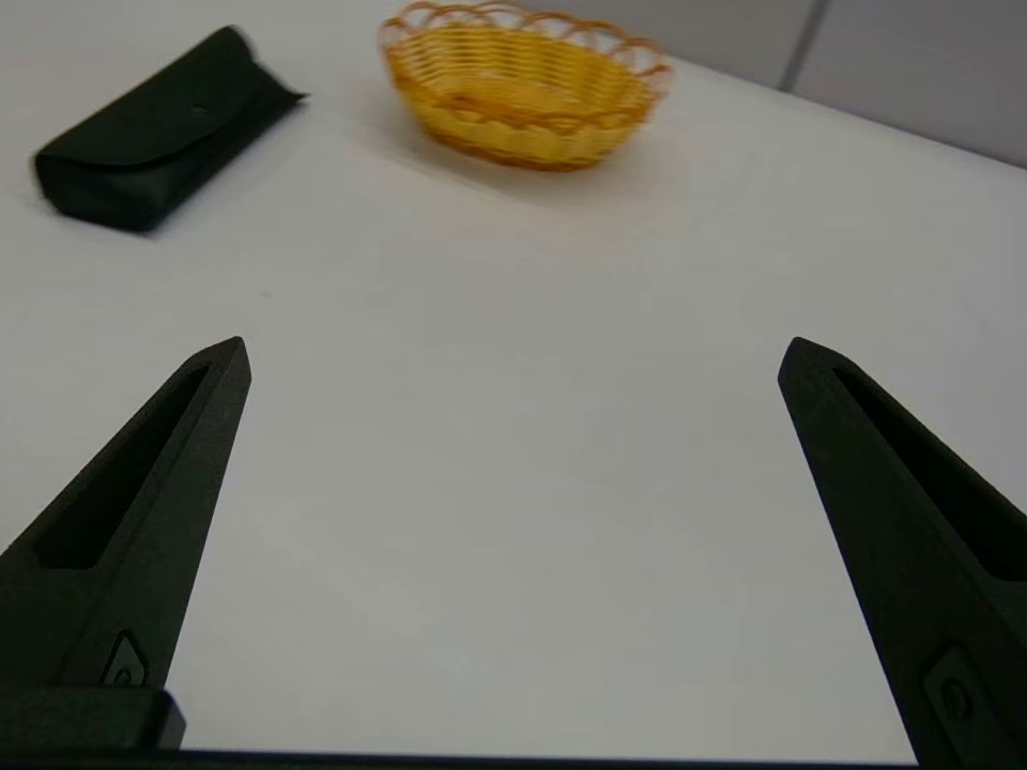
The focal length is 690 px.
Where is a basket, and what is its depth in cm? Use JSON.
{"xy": [530, 89], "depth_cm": 47.2}
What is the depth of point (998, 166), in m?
0.449
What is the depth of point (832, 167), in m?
0.444
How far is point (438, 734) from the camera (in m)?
0.218
